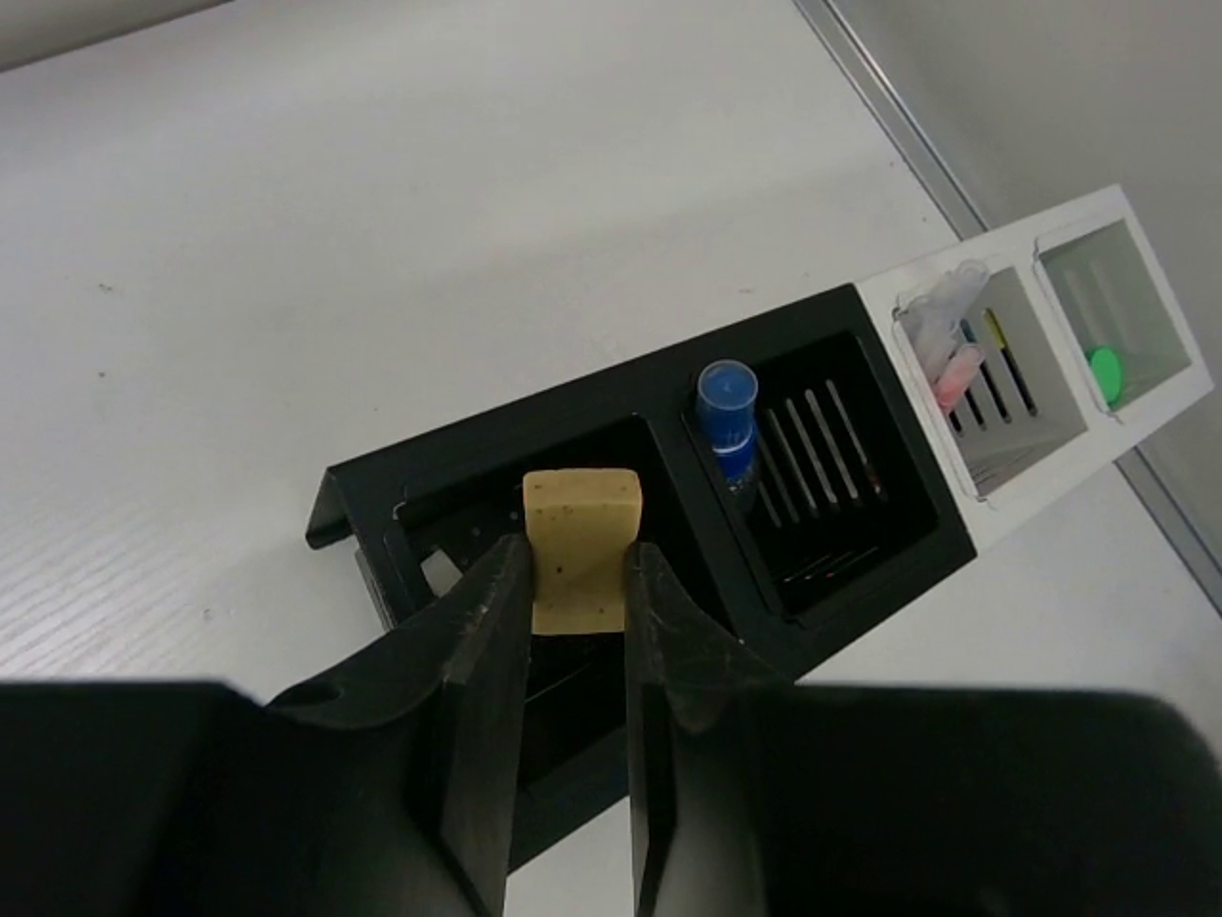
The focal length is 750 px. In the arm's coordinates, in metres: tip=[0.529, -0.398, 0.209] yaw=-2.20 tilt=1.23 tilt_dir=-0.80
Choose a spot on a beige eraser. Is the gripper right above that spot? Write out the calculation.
Beige eraser: at (583, 547)
Where the gripper would land: (576, 554)
Gap right in the picture ≈ -0.002 m
Gap up in the picture ≈ 0.000 m
Picture right, in the arm's axes = (cos(yaw), sin(yaw)) = (cos(-2.20), sin(-2.20)) = (-0.589, -0.808)
Picture up, in the arm's axes = (-sin(yaw), cos(yaw)) = (0.808, -0.589)
Move = gap right × picture right + gap up × picture up = -0.002 × (-0.589, -0.808) + 0.000 × (0.808, -0.589) = (0.001, 0.002) m
Goal = tip + move = (0.529, -0.398) + (0.001, 0.002) = (0.530, -0.396) m
Length of the move = √(0.001² + 0.002²) = 0.002 m
Lined up (within 0.02 m)? 0.002 < 0.02, so yes
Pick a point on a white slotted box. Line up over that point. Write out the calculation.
White slotted box: at (1070, 430)
Where the gripper would land: (576, 554)
Gap right in the picture ≈ 0.232 m
Gap up in the picture ≈ 0.077 m
Picture right, in the arm's axes = (cos(yaw), sin(yaw)) = (cos(-2.20), sin(-2.20)) = (-0.589, -0.808)
Picture up, in the arm's axes = (-sin(yaw), cos(yaw)) = (0.808, -0.589)
Move = gap right × picture right + gap up × picture up = 0.232 × (-0.589, -0.808) + 0.077 × (0.808, -0.589) = (-0.074, -0.233) m
Goal = tip + move = (0.529, -0.398) + (-0.074, -0.233) = (0.455, -0.631) m
Length of the move = √((-0.074)² + (-0.233)²) = 0.244 m
Lined up to begin with (within 0.02 m)? 0.244 ≥ 0.02, so no
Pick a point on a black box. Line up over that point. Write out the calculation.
Black box: at (480, 461)
Where the gripper would land: (576, 554)
Gap right in the picture ≈ -0.010 m
Gap up in the picture ≈ 0.030 m
Picture right, in the arm's axes = (cos(yaw), sin(yaw)) = (cos(-2.20), sin(-2.20)) = (-0.589, -0.808)
Picture up, in the arm's axes = (-sin(yaw), cos(yaw)) = (0.808, -0.589)
Move = gap right × picture right + gap up × picture up = -0.010 × (-0.589, -0.808) + 0.030 × (0.808, -0.589) = (0.030, -0.010) m
Goal = tip + move = (0.529, -0.398) + (0.030, -0.010) = (0.559, -0.408) m
Length of the move = √(0.030² + (-0.010)²) = 0.032 m
Lined up to begin with (within 0.02 m)? 0.032 ≥ 0.02, so no
